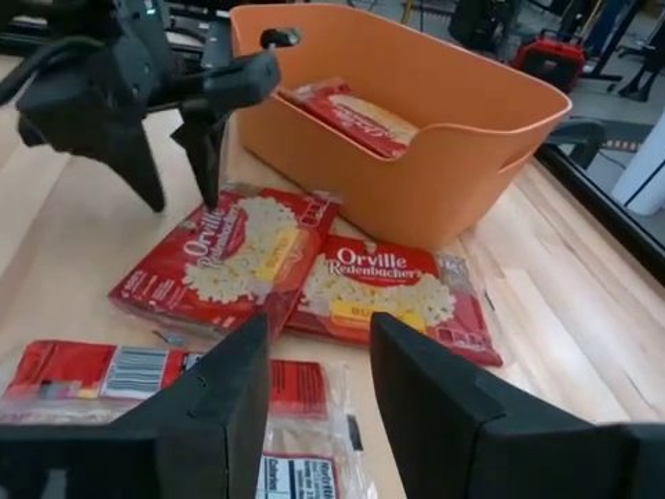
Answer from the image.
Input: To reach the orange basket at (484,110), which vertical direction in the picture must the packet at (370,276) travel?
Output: up
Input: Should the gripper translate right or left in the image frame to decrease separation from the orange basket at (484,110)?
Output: right
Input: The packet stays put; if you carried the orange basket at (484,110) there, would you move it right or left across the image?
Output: left
